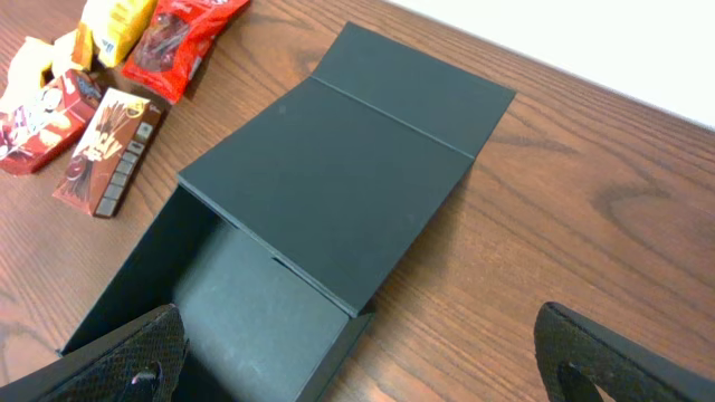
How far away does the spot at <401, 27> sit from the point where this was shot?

around 39.3cm

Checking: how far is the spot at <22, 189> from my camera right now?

around 47.8cm

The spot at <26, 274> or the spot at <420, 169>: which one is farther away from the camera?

the spot at <26, 274>

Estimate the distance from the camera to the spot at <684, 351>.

around 26.5cm

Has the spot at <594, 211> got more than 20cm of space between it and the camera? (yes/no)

yes

